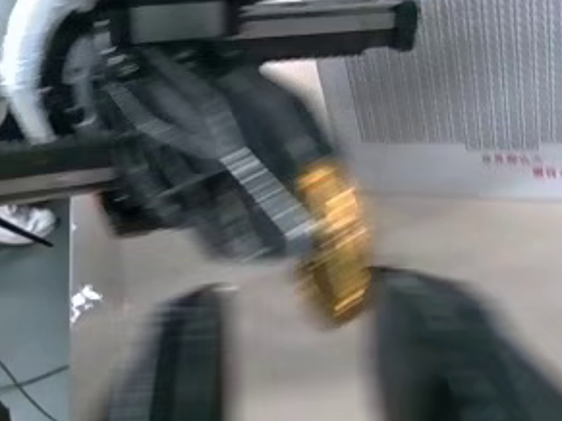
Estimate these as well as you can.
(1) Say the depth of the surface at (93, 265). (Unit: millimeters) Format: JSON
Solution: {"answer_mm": 430}
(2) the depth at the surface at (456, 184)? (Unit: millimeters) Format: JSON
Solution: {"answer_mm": 392}
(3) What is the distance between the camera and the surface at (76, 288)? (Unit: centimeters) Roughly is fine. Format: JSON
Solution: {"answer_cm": 42}
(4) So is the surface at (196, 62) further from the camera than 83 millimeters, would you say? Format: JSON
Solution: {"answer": true}
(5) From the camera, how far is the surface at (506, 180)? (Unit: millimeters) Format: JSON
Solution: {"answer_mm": 376}
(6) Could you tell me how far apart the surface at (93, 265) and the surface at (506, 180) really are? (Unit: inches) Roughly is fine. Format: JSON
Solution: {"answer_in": 9}
